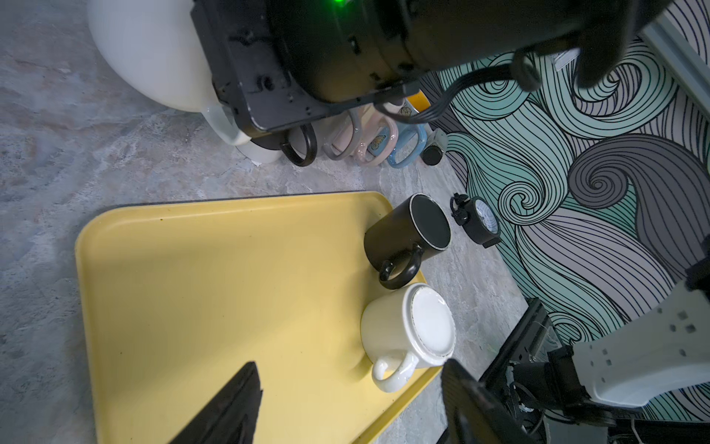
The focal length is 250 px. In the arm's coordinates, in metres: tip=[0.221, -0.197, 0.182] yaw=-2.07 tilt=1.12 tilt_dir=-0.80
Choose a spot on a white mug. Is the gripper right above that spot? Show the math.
White mug: pixel (408, 329)
Spot straight below the gripper: (239, 389)
Error right in the image ≈ 0.137 m
Error up in the image ≈ 0.048 m
Image right, in the arm's axes = (cos(yaw), sin(yaw)) = (cos(-2.07), sin(-2.07)) = (-0.479, -0.878)
Image up, in the arm's axes = (-sin(yaw), cos(yaw)) = (0.878, -0.479)
Move = error right × image right + error up × image up = 0.137 × (-0.479, -0.878) + 0.048 × (0.878, -0.479) = (-0.023, -0.143) m
Goal = tip + move = (0.221, -0.197) + (-0.023, -0.143) = (0.198, -0.340) m
Distance to move = √((-0.023)² + (-0.143)²) = 0.145 m
Lined up (within 0.02 m)? 0.145 ≥ 0.02, so no
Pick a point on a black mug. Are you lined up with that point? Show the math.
Black mug: pixel (410, 235)
Spot straight below the gripper: (239, 389)
Error right in the image ≈ 0.149 m
Error up in the image ≈ 0.152 m
Image right, in the arm's axes = (cos(yaw), sin(yaw)) = (cos(-2.07), sin(-2.07)) = (-0.479, -0.878)
Image up, in the arm's axes = (-sin(yaw), cos(yaw)) = (0.878, -0.479)
Move = error right × image right + error up × image up = 0.149 × (-0.479, -0.878) + 0.152 × (0.878, -0.479) = (0.062, -0.204) m
Goal = tip + move = (0.221, -0.197) + (0.062, -0.204) = (0.283, -0.401) m
Distance to move = √(0.062² + (-0.204)²) = 0.213 m
Lined up (within 0.02 m)? 0.213 ≥ 0.02, so no
